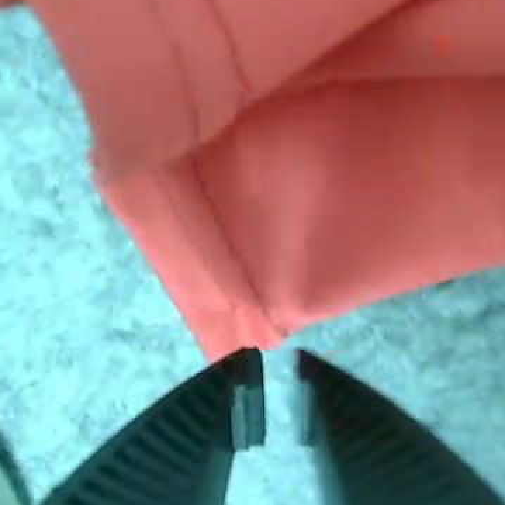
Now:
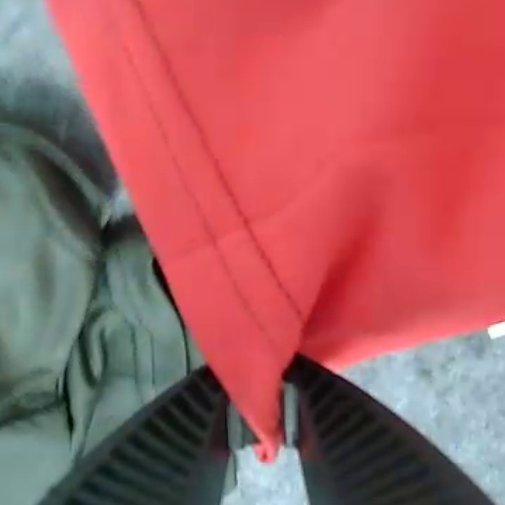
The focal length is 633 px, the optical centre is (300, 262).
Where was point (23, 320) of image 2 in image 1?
out of view
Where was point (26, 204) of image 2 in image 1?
out of view
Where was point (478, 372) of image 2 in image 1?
out of view
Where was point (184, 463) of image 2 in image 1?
on the gripper
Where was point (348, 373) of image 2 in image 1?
out of view
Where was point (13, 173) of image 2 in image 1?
out of view
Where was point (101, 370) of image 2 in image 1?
out of view
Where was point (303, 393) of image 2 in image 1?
on the gripper
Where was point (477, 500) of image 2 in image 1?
on the gripper
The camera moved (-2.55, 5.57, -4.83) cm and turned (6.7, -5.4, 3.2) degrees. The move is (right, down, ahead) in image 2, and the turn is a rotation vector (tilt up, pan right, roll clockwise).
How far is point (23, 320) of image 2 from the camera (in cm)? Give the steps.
Same point in image 1: out of view, so can't triangulate
Estimated depth ~ 19.2 cm
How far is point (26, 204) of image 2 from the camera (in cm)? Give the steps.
Same point in image 1: out of view, so can't triangulate
Estimated depth ~ 16.8 cm
